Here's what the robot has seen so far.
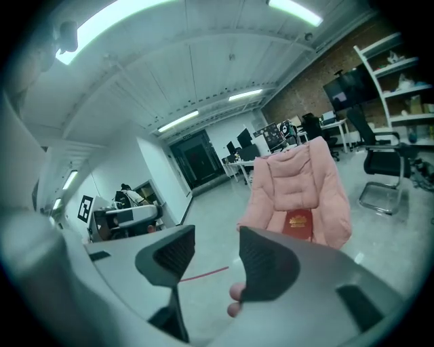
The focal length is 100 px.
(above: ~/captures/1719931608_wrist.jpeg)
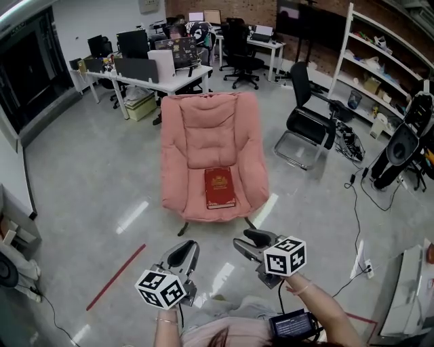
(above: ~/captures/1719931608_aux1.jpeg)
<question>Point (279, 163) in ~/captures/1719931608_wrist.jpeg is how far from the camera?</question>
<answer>around 0.77 m</answer>
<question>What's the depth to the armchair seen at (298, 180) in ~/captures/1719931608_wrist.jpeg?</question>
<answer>around 0.66 m</answer>
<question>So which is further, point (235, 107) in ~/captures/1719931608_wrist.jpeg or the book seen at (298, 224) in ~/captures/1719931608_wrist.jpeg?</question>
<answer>point (235, 107) in ~/captures/1719931608_wrist.jpeg</answer>
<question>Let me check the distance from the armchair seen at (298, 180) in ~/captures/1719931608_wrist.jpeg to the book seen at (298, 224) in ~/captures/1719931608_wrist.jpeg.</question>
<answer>around 0.35 m</answer>
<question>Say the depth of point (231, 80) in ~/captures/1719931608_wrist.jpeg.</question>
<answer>around 2.11 m</answer>
